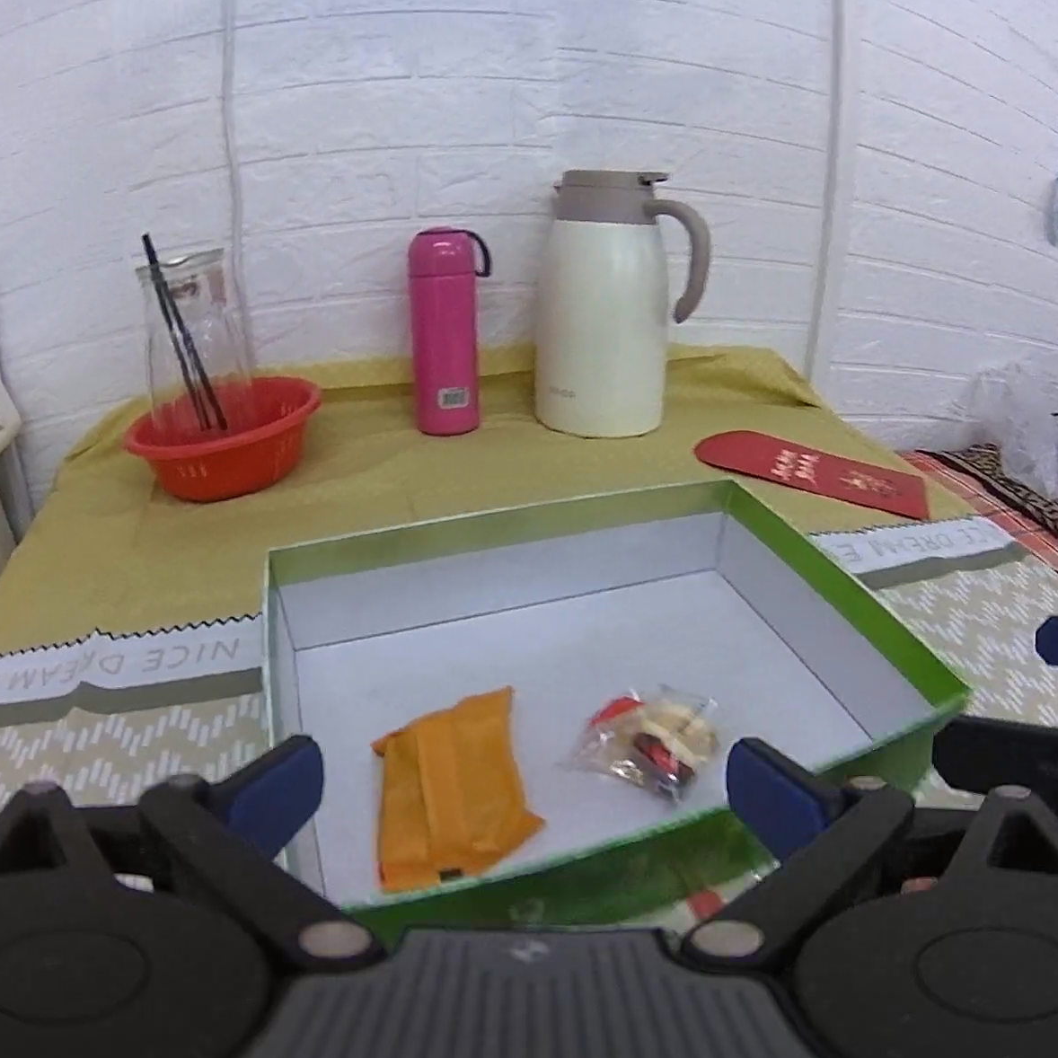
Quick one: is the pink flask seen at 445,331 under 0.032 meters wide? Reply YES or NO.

NO.

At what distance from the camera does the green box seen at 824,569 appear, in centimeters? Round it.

33 centimeters.

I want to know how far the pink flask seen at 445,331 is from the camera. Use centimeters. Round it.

58 centimeters.

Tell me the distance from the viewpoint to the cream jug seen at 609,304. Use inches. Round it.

22 inches.

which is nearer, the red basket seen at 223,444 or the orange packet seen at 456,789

The orange packet.

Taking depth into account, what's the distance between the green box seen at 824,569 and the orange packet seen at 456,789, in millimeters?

218 millimeters.

